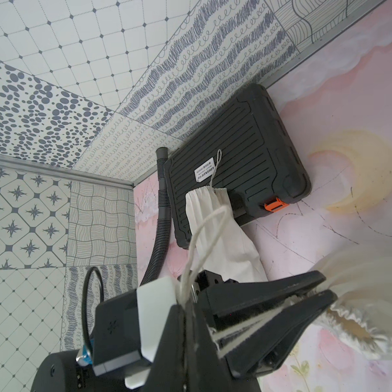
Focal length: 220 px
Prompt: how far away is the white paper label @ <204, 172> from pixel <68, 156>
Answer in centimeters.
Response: Approx. 51.8 centimeters.

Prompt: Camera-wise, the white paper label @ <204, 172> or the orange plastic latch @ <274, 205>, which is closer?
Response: The orange plastic latch.

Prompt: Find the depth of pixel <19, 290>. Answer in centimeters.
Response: Approx. 64.0 centimeters.

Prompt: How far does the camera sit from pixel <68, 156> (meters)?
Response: Approx. 0.761 meters.

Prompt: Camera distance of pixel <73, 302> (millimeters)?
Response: Approx. 733 millimeters.

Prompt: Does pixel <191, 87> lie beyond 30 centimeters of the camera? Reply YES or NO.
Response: YES.

